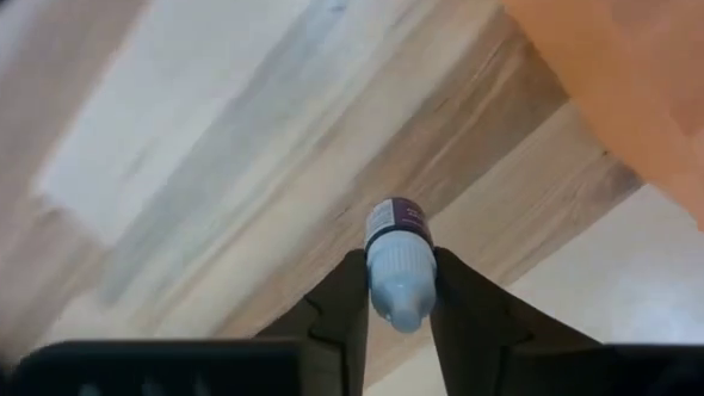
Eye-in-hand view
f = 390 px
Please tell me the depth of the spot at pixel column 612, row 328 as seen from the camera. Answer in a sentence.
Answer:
The spot at pixel column 612, row 328 lies at roughly 16.2 cm from the camera.
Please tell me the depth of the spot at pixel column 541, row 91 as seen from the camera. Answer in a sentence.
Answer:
The spot at pixel column 541, row 91 lies at roughly 13.5 cm from the camera.
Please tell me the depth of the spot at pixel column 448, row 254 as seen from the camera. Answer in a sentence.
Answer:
The spot at pixel column 448, row 254 lies at roughly 10.0 cm from the camera.
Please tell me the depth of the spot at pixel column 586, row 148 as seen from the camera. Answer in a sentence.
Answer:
The spot at pixel column 586, row 148 lies at roughly 14.0 cm from the camera.
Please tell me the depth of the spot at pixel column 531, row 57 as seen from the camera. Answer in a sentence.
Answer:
The spot at pixel column 531, row 57 lies at roughly 13.2 cm from the camera.
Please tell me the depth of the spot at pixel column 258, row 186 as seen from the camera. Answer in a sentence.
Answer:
The spot at pixel column 258, row 186 lies at roughly 16.3 cm from the camera.
